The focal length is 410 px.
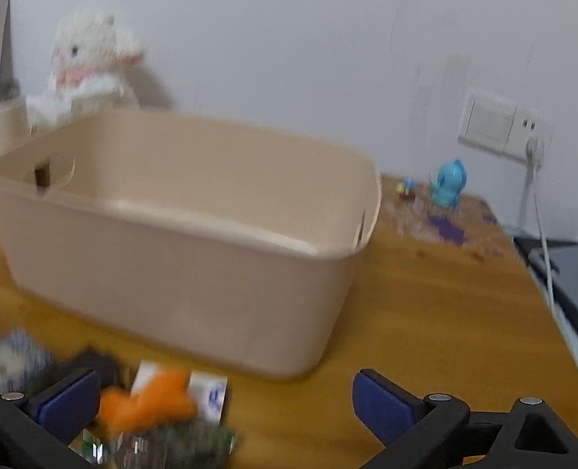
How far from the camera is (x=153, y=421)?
203mm

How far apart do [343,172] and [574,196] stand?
0.561 metres

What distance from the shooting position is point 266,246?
0.214m

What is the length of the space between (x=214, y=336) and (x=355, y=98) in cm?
47.9

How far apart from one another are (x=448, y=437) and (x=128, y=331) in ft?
0.860

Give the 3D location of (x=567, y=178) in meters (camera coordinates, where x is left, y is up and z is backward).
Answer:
(-0.513, 0.114, -0.641)

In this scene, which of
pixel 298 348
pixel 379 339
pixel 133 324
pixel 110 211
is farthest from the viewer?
pixel 379 339

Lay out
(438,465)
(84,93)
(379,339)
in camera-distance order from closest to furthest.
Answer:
1. (438,465)
2. (379,339)
3. (84,93)

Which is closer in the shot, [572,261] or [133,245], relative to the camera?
[133,245]

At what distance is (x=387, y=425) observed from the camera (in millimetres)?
109

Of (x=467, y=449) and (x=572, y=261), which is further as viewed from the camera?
(x=572, y=261)

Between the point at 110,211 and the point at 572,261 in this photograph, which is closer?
the point at 110,211

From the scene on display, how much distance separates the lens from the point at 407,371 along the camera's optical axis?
0.310 metres

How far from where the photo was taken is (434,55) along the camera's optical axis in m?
0.575

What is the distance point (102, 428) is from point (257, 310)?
123 mm

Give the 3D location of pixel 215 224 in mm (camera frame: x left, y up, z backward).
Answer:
(77, 11, -438)

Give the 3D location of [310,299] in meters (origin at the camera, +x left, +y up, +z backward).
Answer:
(-0.012, -0.036, -0.233)

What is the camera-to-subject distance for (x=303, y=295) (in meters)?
0.230

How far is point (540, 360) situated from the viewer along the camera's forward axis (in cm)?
34.4

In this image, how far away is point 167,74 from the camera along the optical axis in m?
0.619

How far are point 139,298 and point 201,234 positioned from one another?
0.079 m

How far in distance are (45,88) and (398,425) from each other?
769 mm

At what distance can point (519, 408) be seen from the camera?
0.273 ft
